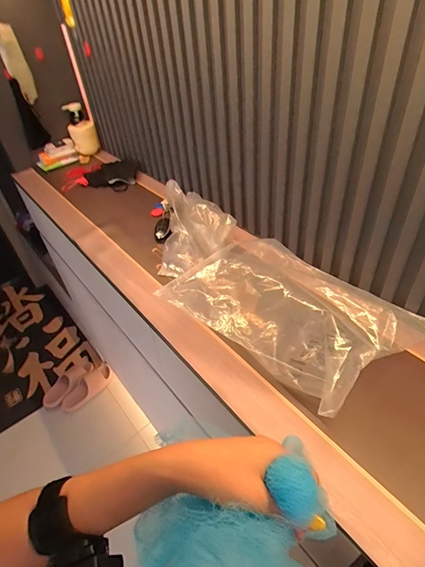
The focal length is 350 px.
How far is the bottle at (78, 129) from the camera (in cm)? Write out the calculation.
Edge pixels: (69, 103), (93, 156)
Actual size: about 19.1 cm
Size in pixels = sqrt((93 - 69)^2 + (156 - 103)^2) = 58 px
Depth = focal length * actual size / size in pixels = 350 * 19.1 / 58 = 115.3 cm
